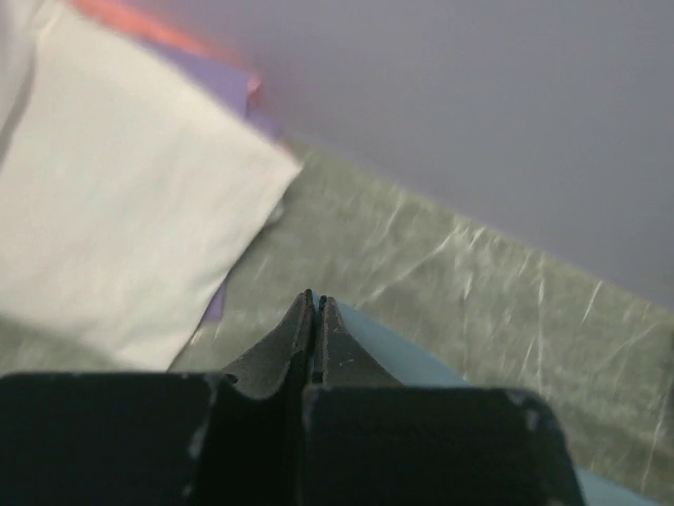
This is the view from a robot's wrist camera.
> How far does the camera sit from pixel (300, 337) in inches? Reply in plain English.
The distance between the camera and pixel (300, 337) comes out to 4.0 inches.
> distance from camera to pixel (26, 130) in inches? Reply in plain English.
In camera coordinates, pixel (26, 130) has a depth of 11.3 inches.
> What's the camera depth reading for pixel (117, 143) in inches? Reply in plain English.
From the lens, pixel (117, 143) is about 11.7 inches away.
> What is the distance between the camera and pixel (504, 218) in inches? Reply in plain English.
Pixel (504, 218) has a depth from the camera of 17.7 inches.
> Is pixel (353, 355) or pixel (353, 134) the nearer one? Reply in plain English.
For pixel (353, 355) versus pixel (353, 134), closer to the camera is pixel (353, 355).
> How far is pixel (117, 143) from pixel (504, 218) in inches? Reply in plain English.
The 3D distance between pixel (117, 143) and pixel (504, 218) comes to 14.9 inches.
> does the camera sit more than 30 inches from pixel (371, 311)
No.
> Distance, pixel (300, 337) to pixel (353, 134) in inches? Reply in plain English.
Going straight from pixel (300, 337) to pixel (353, 134) covers 12.8 inches.
